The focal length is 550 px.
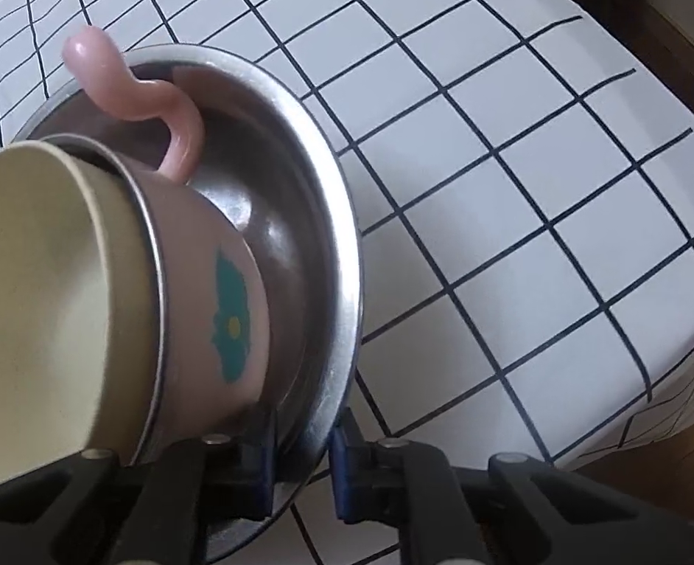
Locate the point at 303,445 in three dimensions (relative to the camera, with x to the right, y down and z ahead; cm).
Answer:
(-1.0, 3.9, 12.6)

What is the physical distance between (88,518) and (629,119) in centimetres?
22.9

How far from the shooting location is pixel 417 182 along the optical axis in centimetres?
21.8

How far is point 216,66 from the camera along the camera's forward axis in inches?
6.07

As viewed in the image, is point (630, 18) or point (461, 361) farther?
point (630, 18)

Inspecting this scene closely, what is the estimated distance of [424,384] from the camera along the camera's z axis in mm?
197

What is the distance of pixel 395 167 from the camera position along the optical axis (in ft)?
0.729

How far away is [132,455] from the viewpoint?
112mm

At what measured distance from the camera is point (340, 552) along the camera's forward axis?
0.617 ft

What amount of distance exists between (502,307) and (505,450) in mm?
52

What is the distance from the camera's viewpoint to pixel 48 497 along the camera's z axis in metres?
0.073

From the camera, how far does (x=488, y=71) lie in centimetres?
22.3

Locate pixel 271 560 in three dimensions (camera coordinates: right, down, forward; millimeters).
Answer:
(-28, 109, 193)

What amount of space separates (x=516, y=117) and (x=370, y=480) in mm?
172

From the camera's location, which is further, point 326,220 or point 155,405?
point 326,220

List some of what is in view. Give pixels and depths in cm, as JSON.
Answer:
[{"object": "pink cup", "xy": [214, 294], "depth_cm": 13.2}, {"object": "cream bowl", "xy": [18, 302], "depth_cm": 15.6}]

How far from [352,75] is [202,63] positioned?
0.101 meters

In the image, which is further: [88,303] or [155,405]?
[88,303]
